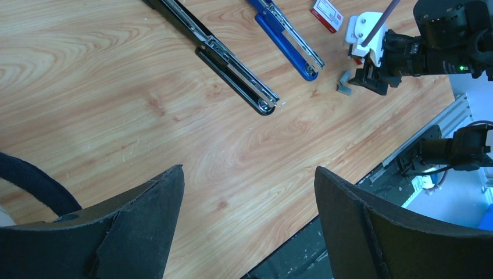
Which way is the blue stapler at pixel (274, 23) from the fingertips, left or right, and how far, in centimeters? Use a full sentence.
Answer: Measured sideways from the fingers, the position of the blue stapler at pixel (274, 23) is 3.9 cm to the right.
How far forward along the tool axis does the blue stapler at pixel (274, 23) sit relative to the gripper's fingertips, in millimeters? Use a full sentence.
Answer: In the gripper's forward direction, the gap from the tips to the blue stapler at pixel (274, 23) measures 327 mm.
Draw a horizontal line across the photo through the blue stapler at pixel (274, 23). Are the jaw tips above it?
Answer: No.
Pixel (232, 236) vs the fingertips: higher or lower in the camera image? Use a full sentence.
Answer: Pixel (232, 236) is lower in the camera image.
